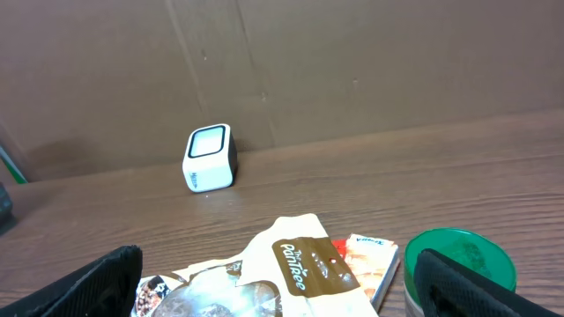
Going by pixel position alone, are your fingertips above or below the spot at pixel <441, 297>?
Above
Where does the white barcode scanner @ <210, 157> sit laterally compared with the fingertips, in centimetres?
Left by 12.8 centimetres
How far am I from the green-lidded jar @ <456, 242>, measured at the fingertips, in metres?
About 0.167 metres
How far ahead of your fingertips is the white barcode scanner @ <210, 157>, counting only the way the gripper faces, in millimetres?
About 395 millimetres
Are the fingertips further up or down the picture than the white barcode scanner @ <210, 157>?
Down
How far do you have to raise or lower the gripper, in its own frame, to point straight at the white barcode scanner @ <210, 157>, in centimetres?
Down by 14.2 centimetres
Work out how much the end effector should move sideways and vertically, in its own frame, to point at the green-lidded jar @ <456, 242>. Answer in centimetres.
Right by 12.5 centimetres / down by 6.7 centimetres
